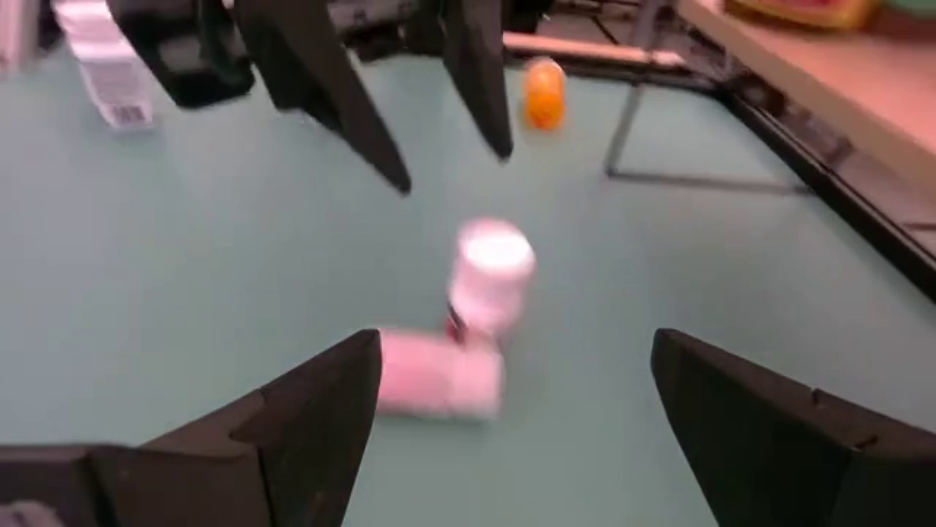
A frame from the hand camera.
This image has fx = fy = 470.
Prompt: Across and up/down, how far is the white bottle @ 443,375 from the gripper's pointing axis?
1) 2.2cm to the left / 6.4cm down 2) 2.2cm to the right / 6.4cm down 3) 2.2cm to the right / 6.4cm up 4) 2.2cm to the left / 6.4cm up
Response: 1

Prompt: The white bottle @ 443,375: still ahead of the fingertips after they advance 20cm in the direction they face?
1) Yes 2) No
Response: 2

